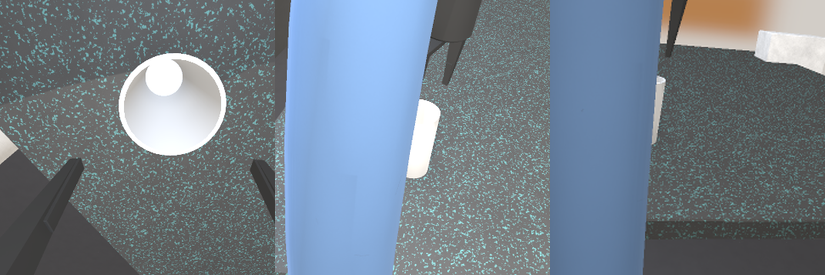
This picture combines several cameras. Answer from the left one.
### Compute the lateral displacement of the cup at pixel (172, 104) from the center of the fingertips. Answer in inches.
0.2 inches to the right

### What's the approach-axis offset to the cup at pixel (172, 104) from the fingertips?
a: 7.4 inches
b: 4.1 inches
b

